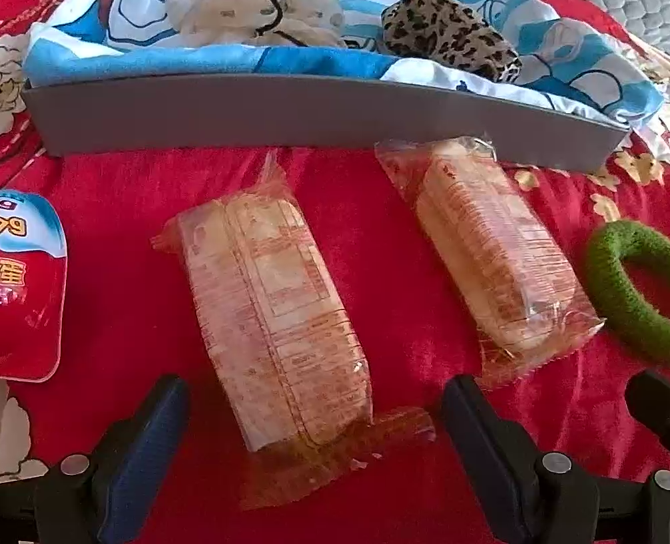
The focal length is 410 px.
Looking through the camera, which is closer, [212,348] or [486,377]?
[212,348]

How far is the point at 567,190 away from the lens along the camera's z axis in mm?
186

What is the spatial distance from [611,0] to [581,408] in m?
0.777

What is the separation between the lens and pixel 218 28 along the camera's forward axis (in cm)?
15.4

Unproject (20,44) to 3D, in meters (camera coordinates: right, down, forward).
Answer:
(-0.197, -0.144, 0.172)

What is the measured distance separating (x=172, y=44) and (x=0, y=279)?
6.66 inches

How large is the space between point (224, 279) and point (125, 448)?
0.052 m

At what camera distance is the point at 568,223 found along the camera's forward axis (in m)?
0.172

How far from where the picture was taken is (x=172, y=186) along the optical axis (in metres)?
0.150

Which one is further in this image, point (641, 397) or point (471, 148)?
point (471, 148)

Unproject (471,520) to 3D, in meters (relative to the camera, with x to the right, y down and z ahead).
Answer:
(0.041, 0.073, 0.101)

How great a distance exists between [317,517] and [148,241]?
4.19 inches

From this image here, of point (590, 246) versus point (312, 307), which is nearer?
point (312, 307)

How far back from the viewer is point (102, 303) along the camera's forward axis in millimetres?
121

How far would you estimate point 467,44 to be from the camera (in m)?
0.161

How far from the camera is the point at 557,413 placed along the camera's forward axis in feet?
0.408

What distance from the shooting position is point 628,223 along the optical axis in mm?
158
